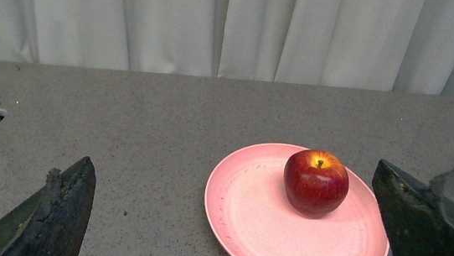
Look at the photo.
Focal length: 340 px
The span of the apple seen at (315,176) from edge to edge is 76 millimeters.
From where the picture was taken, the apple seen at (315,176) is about 399 millimeters away.
